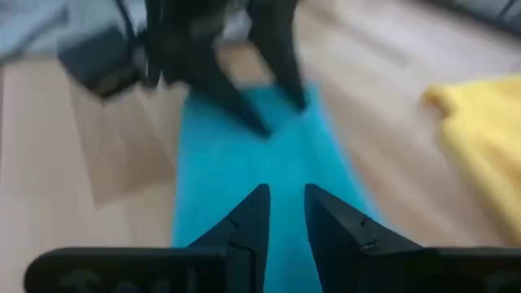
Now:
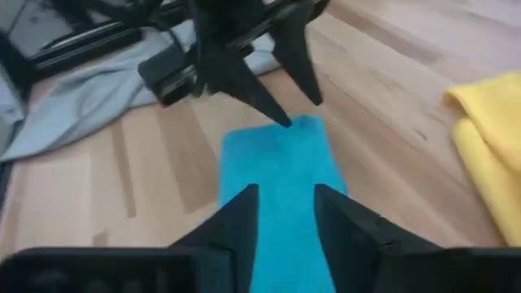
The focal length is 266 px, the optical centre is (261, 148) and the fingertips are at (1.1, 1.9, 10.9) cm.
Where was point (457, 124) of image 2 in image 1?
[446, 121]
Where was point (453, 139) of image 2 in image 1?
[442, 135]
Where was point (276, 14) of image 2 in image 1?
out of view
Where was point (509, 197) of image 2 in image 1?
[510, 192]
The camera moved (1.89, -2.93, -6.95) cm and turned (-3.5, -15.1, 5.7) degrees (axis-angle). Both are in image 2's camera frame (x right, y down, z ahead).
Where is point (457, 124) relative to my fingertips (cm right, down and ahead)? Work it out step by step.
Match in image 1: (446, 121)
Lens distortion: small
With the camera's turn undone = (446, 121) rotated by (3.5, 15.1, -5.7) degrees = (574, 67)
Disparity in x = 574 - 457 = 117 px
Pixels from centre = 574 - 261 = 313 px
Depth = (focal length * move right - pixels from centre * move ahead) / disparity = (266 * 1.89 - 313 * (-6.95)) / 117 = (502.74 - (-2175.35)) / 117 = 2678.09 / 117 = 22.9 cm
Right of the camera: about 17.1 cm
Down from the camera: about -2.1 cm
From the fingertips = (right, down, depth) - fingertips = (17.1, -2.1, 22.9) - (1.1, 1.9, 10.9) = (16.0, -4.0, 12.0) cm
Between the fingers? no
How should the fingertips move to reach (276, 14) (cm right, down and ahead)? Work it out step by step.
Match in image 1: out of view, so can't triangulate
Depth by eye: about 21.5 cm
Right of the camera = (x - centre x) * depth / focal length = (276 - 261) * 21.5 / 266 = 1.2 cm
Down from the camera = (y - centre y) * depth / focal length = (14 - 148) * 21.5 / 266 = -10.8 cm
From the fingertips = (right, down, depth) - fingertips = (1.2, -10.8, 21.5) - (1.1, 1.9, 10.9) = (0.1, -12.7, 10.6) cm
Between the fingers? no
